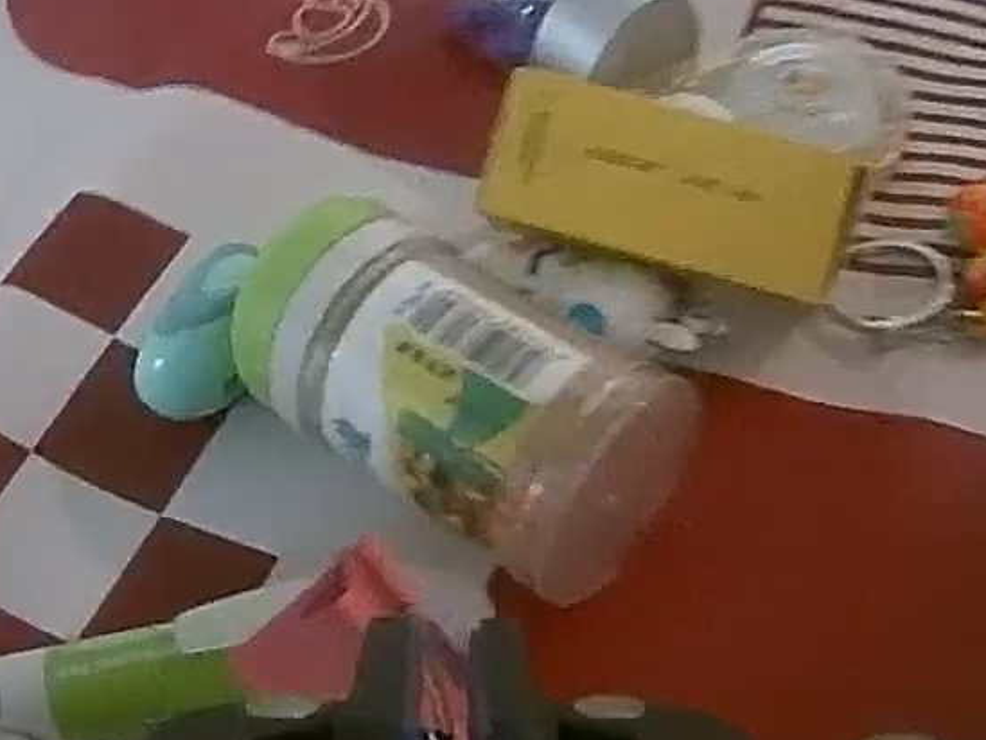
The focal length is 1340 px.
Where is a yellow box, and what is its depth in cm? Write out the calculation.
Pixel: (597, 167)
Opposite edges: (493, 139), (849, 235)
Span in the image = √((849 - 493)² + (235 - 139)²) = 369 px
Real span ≈ 7.2 cm
Depth = focal length × real span / span in the image = 1340 × 7.2 / 369 = 26.1 cm
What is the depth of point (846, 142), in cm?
28.7
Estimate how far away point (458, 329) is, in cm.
22.8
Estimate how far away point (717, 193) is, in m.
0.25
